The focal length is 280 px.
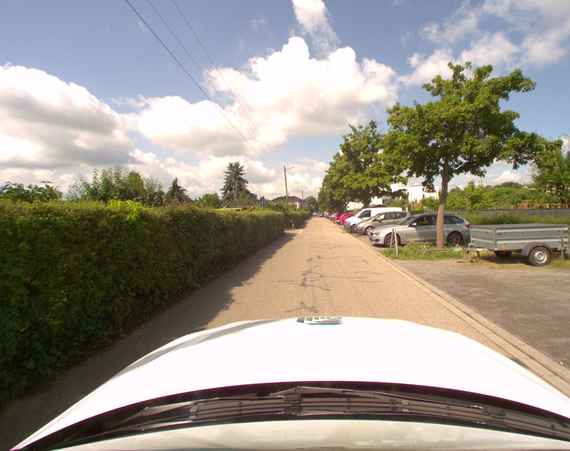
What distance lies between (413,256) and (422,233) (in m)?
3.25

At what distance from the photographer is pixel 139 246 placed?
4.26 metres

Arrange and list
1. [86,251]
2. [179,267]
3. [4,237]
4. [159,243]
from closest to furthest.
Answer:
[4,237] < [86,251] < [159,243] < [179,267]

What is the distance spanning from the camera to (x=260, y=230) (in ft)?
42.4

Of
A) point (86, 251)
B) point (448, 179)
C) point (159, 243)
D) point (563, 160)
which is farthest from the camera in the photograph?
point (563, 160)

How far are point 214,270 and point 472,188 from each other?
28.3m

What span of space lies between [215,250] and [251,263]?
161 cm

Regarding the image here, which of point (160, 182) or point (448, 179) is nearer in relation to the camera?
point (448, 179)

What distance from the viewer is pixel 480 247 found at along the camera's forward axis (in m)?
7.48

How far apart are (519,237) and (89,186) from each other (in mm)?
13982

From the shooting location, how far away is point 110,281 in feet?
12.5

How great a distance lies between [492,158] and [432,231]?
390cm

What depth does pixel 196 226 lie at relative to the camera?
6.45 meters

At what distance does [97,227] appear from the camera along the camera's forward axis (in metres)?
3.49

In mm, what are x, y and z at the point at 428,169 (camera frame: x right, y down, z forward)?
(6549, -2513, 11894)

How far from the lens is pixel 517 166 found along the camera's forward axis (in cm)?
855

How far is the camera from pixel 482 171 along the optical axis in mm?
9523

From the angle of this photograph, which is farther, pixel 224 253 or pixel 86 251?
pixel 224 253

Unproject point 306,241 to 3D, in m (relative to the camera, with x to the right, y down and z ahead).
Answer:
(1.27, 0.88, 15.72)

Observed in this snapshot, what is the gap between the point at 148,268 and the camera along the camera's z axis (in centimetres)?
447

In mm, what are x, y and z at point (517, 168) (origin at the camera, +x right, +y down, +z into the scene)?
(7924, -1886, 8571)

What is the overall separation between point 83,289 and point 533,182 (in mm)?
19329

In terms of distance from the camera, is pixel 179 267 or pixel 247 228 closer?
pixel 179 267
